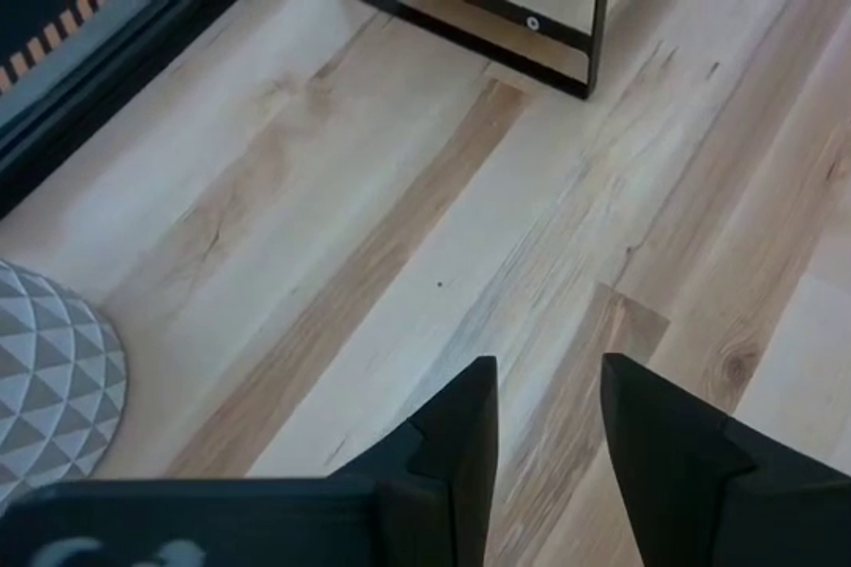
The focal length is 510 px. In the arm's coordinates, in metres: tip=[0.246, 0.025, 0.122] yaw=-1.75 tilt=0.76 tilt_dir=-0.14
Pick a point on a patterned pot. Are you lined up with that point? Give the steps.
Patterned pot: at (57, 348)
Spot straight below the gripper: (535, 447)
Error right in the image ≈ -0.207 m
Error up in the image ≈ 0.037 m
Image right, in the arm's axes = (cos(yaw), sin(yaw)) = (cos(-1.75), sin(-1.75)) = (-0.178, -0.984)
Image up, in the arm's axes = (-sin(yaw), cos(yaw)) = (0.984, -0.178)
Move = error right * image right + error up * image up = -0.207 * (-0.178, -0.984) + 0.037 * (0.984, -0.178) = (0.073, 0.197) m
Goal = tip + move = (0.246, 0.025) + (0.073, 0.197) = (0.319, 0.222) m
Distance to move = sqrt(0.073^2 + 0.197^2) = 0.210 m
Lined up (within 0.02 m)? 0.210 >= 0.02, so no
